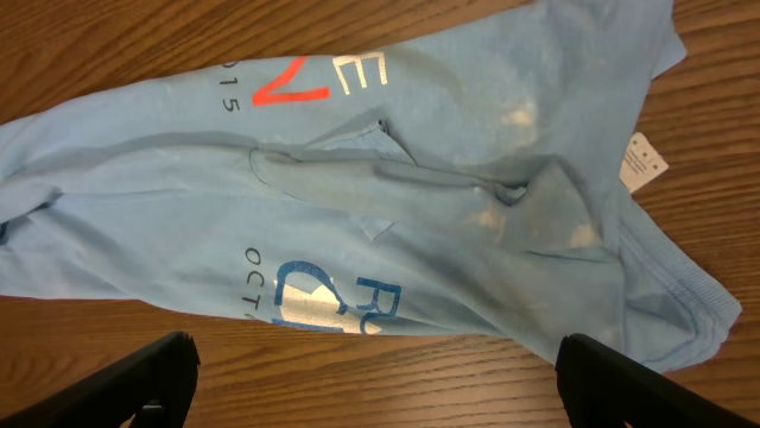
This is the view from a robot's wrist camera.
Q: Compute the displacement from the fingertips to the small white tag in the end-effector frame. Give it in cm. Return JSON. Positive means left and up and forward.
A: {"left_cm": -15.0, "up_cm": 0.6, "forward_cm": 13.6}
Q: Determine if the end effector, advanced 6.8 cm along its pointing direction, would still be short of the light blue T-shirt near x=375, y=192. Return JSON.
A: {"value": true}
